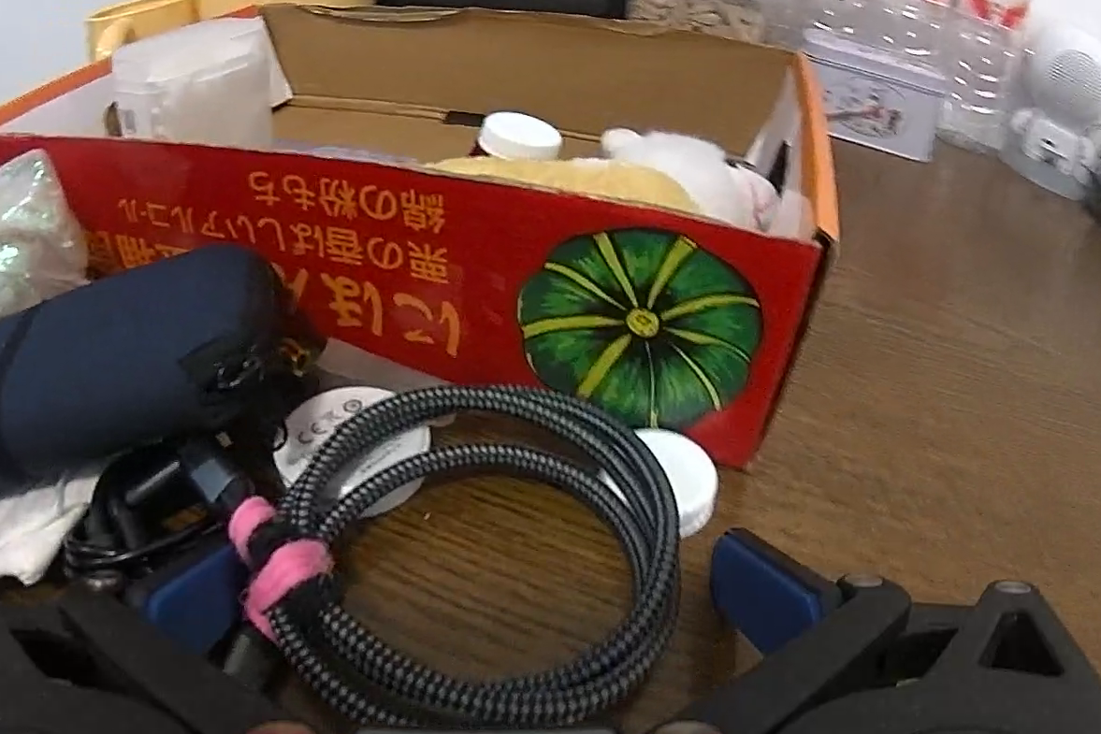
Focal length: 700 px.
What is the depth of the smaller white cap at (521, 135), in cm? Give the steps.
Physical span ≈ 3.1 cm
Edge pixels: (478, 133), (561, 137)
Span in pixels = √((561 - 478)² + (137 - 133)²) = 83 px
Distance from the camera = focal length · physical span / span in pixels = 700 · 3.1 / 83 = 26.1 cm
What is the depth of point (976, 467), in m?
0.179
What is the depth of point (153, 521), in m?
0.148
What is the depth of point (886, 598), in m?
0.080
